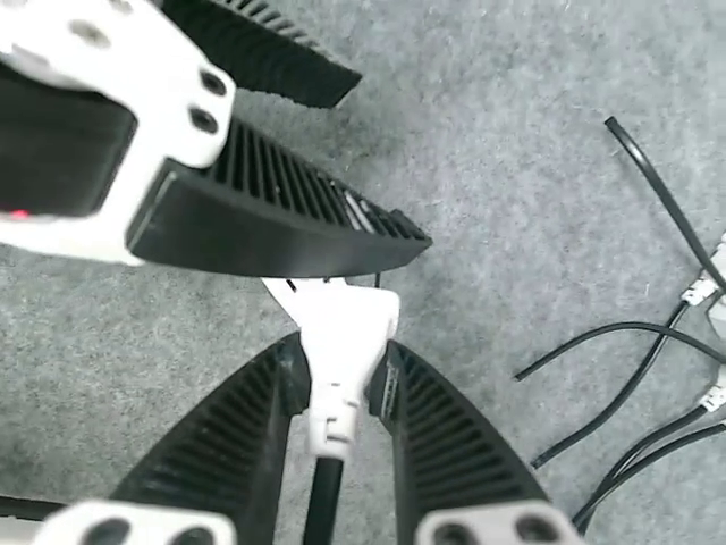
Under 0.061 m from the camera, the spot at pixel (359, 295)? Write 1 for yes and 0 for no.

0

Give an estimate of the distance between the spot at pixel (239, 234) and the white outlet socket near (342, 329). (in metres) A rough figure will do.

The distance is about 0.04 m.

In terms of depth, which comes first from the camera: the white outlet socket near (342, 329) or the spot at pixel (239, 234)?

The spot at pixel (239, 234) is closer.

